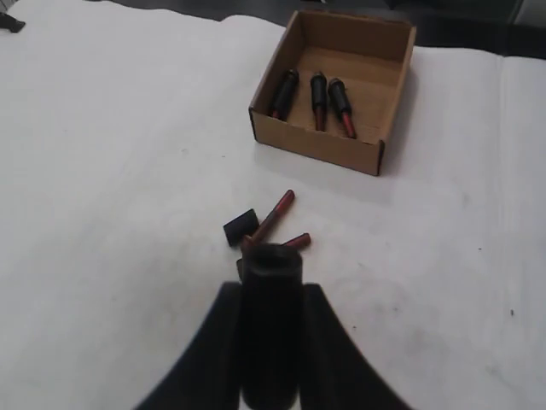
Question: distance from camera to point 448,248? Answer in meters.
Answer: approximately 0.34 meters

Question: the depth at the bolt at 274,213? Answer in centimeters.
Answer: approximately 38 centimeters

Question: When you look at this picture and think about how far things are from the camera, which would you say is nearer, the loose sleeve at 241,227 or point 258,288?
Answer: point 258,288

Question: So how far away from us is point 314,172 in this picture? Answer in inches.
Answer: approximately 16 inches

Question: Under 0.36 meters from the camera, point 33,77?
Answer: nope

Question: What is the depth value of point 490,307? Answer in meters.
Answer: approximately 0.31 meters

